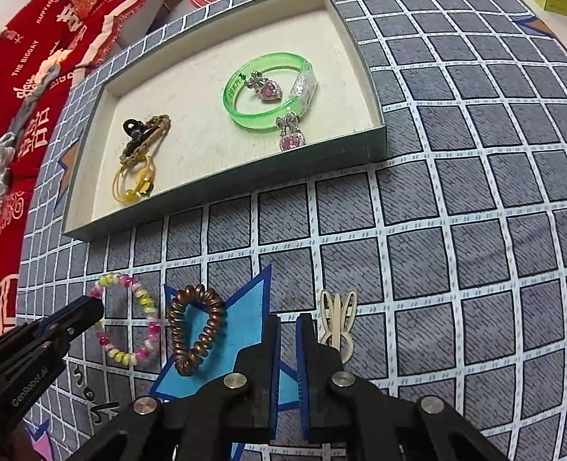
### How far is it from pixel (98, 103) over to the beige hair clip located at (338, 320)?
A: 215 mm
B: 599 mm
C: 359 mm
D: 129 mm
C

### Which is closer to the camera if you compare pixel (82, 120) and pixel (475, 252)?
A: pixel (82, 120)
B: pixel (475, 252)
B

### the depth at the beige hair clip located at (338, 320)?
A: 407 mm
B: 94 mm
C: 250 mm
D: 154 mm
D

